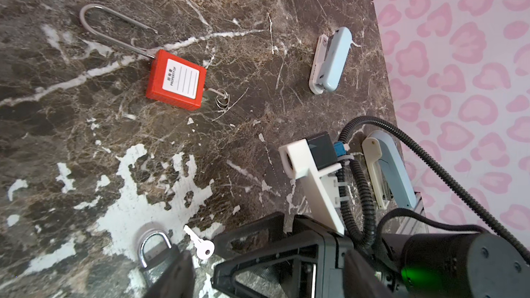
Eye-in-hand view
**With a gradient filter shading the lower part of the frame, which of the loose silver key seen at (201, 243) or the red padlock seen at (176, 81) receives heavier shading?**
the loose silver key

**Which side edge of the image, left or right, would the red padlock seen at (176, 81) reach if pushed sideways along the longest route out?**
right

